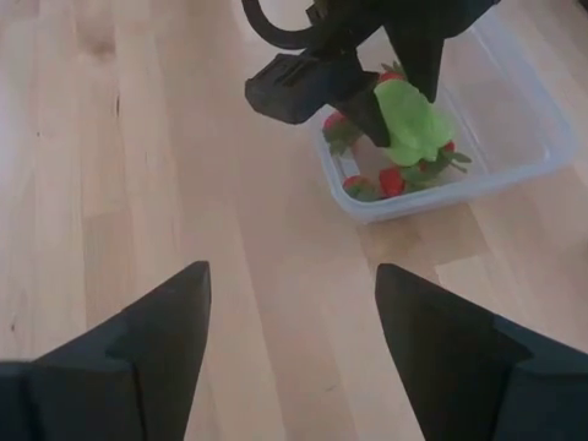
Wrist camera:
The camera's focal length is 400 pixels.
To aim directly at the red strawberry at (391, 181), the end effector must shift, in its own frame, down.
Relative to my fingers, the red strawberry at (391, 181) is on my right.
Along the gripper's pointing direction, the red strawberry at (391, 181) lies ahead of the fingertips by 21.4 centimetres.
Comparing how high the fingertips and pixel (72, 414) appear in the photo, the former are higher.
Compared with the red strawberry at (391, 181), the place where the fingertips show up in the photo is lower.
